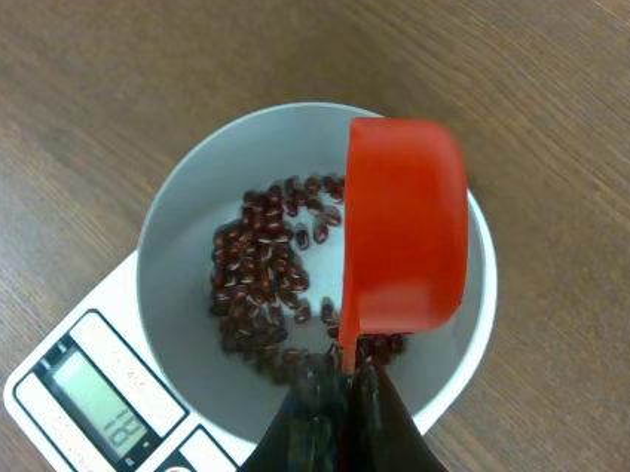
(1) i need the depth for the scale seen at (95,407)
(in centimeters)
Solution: 21.5 cm
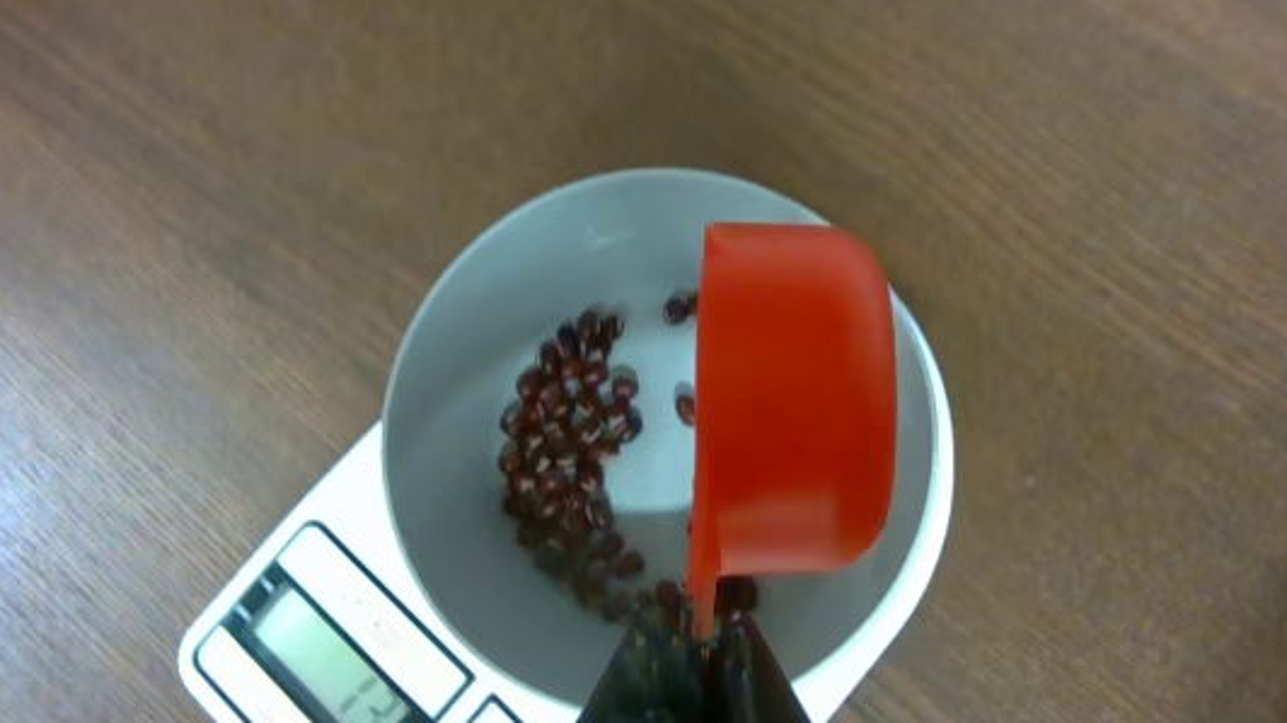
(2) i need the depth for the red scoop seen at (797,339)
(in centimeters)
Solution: 10.0 cm
